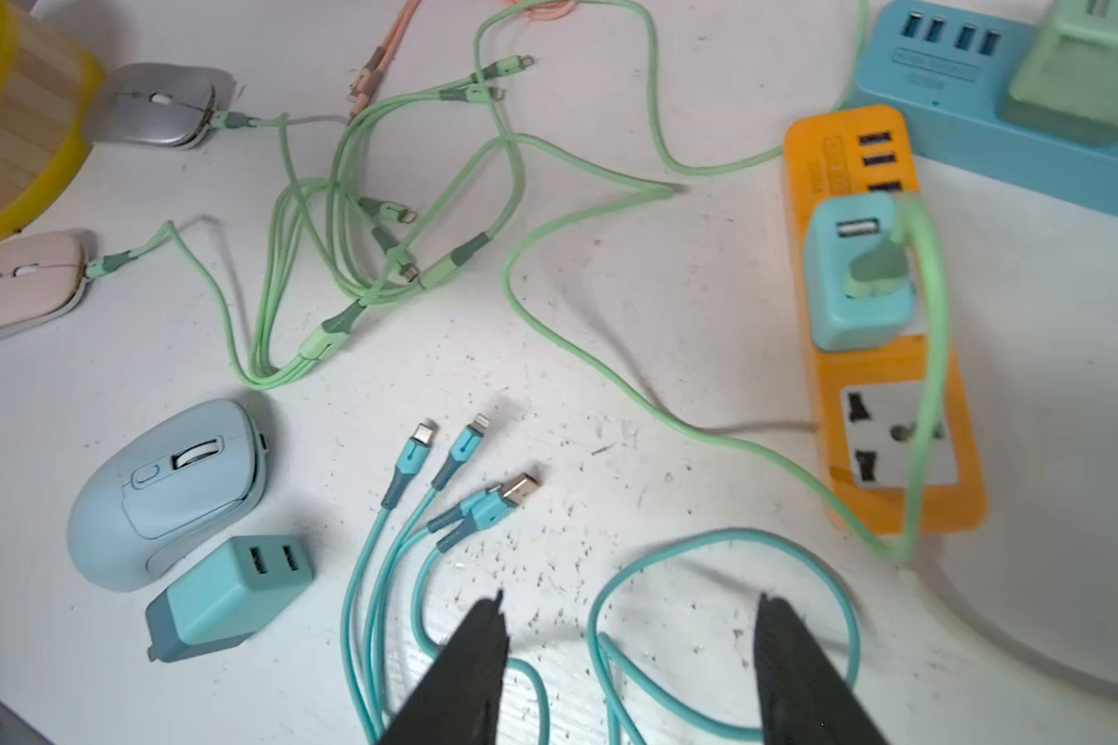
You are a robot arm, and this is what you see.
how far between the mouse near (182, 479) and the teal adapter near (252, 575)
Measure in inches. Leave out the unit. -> 2.6
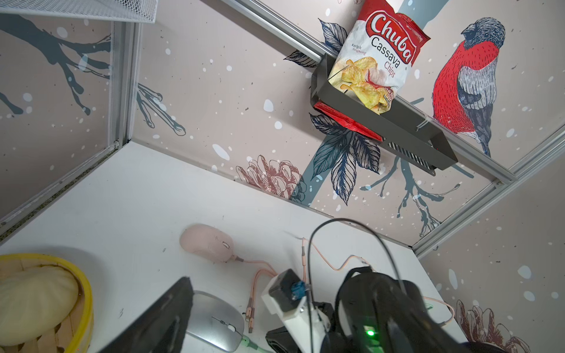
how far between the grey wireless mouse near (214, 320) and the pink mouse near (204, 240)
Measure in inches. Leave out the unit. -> 5.2
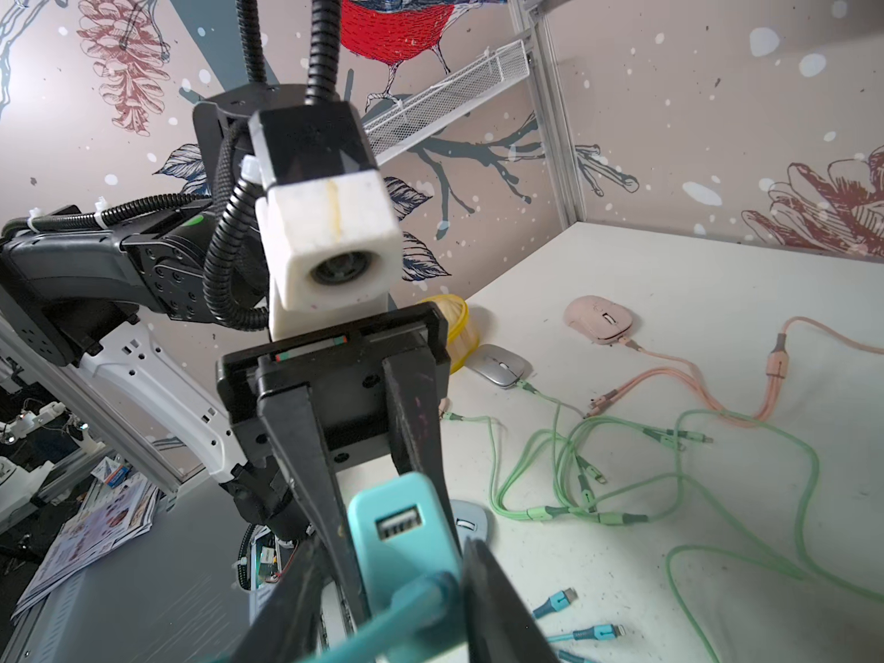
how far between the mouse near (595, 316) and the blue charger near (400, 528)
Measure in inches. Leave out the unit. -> 21.1
